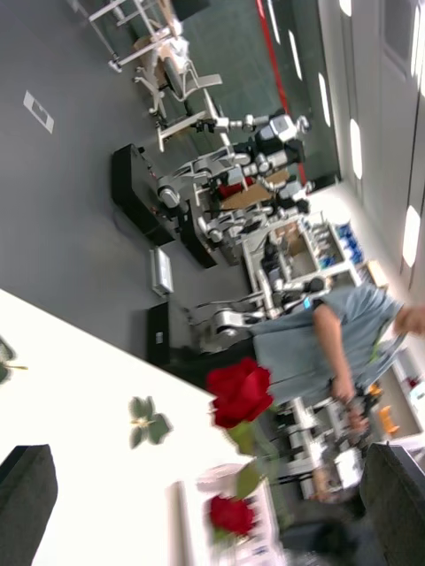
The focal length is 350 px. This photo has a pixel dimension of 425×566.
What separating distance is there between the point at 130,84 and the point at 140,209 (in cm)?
222.9

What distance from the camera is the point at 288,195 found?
3.792 m

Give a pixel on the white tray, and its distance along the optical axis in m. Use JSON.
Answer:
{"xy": [187, 531], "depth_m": 0.627}

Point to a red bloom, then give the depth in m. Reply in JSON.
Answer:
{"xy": [232, 515], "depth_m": 0.715}

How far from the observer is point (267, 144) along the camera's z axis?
8.427 feet

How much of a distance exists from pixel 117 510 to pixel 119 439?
0.329 ft

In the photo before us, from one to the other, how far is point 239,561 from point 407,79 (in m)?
4.289

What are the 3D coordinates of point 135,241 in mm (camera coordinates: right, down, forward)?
(-597, -327, 2746)

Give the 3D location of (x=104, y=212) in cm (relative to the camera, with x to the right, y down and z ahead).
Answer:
(-74.3, -49.3, 241.8)

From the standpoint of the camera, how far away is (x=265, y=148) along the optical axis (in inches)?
101.46

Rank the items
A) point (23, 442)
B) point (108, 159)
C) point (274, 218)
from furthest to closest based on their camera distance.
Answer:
point (274, 218)
point (108, 159)
point (23, 442)

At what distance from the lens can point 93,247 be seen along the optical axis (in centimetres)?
214.6

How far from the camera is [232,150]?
2.692 m

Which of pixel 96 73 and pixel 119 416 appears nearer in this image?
pixel 119 416

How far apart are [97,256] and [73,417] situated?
5.815ft

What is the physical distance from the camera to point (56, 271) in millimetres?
1743

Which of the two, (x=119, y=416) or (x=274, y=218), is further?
(x=274, y=218)

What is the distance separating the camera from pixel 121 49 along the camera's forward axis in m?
4.069

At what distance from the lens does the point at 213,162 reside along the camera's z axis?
2.725m
